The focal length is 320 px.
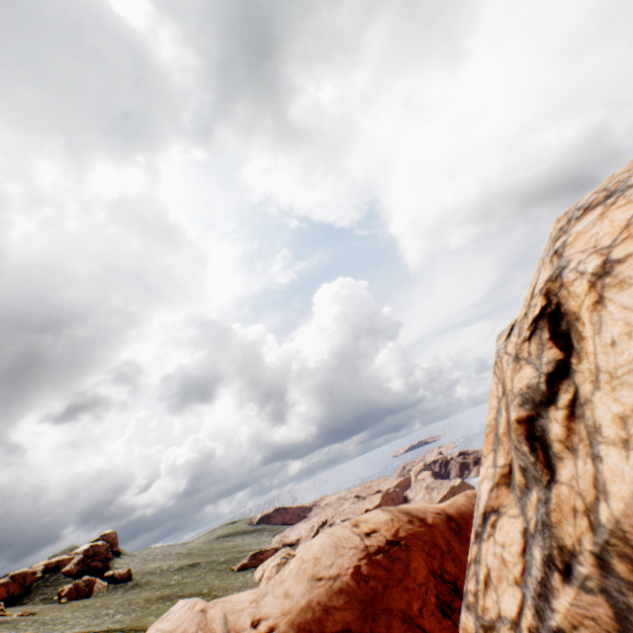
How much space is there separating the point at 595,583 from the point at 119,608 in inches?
3245

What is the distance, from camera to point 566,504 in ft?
18.7

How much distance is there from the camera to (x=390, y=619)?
10781 mm

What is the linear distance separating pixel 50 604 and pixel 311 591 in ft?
271

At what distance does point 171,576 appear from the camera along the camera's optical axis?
73.8 meters

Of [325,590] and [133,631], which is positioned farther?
[133,631]

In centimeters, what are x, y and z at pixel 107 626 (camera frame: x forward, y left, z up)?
(4656, 3077, -4562)

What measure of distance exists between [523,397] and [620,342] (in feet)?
7.54

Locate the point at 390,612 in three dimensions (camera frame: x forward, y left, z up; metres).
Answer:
(10.89, -2.54, -10.19)

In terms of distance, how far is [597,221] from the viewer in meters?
6.47

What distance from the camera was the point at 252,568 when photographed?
77.1 metres

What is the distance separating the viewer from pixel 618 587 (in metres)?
4.64

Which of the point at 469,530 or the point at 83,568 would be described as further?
the point at 83,568

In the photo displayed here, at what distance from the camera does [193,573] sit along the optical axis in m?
75.1

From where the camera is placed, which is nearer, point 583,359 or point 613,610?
point 613,610

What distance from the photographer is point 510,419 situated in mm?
7285

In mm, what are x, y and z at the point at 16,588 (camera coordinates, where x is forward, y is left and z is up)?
(65188, 61826, -56122)

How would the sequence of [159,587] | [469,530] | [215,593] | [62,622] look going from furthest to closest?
[159,587]
[215,593]
[62,622]
[469,530]

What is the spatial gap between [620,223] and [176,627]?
1951 cm

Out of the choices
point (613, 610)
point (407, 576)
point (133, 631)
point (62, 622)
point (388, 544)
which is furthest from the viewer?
point (62, 622)

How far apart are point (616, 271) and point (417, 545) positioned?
1184 centimetres

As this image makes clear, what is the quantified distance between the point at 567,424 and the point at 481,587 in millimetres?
4275

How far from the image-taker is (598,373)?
554 cm
